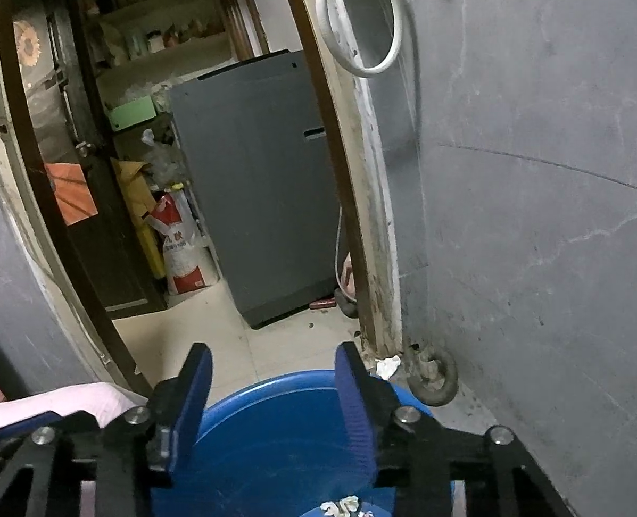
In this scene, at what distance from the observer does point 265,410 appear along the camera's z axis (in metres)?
0.327

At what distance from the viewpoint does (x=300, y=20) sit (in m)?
0.591

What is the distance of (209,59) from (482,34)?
1.627 metres

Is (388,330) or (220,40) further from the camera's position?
(220,40)

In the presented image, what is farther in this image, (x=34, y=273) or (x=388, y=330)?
(x=388, y=330)

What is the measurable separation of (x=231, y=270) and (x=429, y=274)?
59.8cm

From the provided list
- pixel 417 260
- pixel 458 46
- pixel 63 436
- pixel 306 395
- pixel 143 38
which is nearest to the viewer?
pixel 63 436

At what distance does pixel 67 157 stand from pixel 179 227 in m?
0.628

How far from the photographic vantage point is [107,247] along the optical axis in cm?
121.6

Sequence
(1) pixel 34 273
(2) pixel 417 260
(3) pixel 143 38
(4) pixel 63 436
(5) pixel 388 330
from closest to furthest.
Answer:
(4) pixel 63 436 → (1) pixel 34 273 → (2) pixel 417 260 → (5) pixel 388 330 → (3) pixel 143 38

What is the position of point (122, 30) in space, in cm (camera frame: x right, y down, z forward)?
(-103.0, -132.1, 125.6)

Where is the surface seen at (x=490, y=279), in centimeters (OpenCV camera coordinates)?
(33.4, 3.7, 56.6)

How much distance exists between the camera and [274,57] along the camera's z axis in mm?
851

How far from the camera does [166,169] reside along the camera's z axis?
4.625ft

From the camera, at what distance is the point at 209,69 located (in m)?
1.542

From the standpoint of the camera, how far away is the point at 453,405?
70.5 centimetres

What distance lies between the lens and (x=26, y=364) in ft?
1.677

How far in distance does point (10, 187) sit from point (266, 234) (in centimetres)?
73.7

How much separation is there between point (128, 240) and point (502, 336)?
138.9cm

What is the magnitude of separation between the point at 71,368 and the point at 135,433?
2.485 feet

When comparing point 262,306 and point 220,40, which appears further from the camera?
point 220,40

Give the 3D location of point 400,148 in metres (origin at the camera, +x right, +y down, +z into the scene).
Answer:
(0.178, -0.230, 0.651)

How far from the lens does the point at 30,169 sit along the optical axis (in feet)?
1.539
